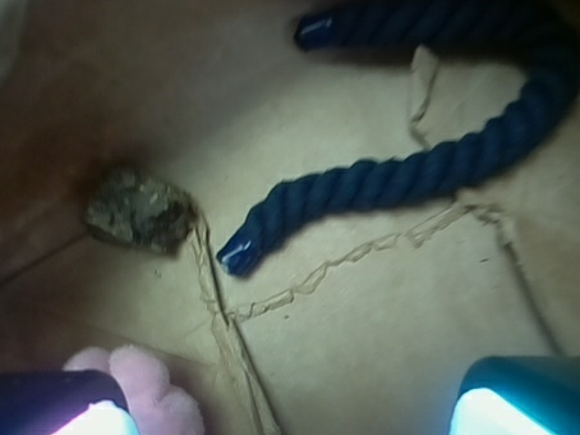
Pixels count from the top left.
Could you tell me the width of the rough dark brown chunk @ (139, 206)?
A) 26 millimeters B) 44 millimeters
A) 26 millimeters
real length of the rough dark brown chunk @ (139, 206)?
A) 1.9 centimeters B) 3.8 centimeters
B) 3.8 centimeters
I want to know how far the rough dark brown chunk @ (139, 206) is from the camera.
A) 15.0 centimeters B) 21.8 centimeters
A) 15.0 centimeters
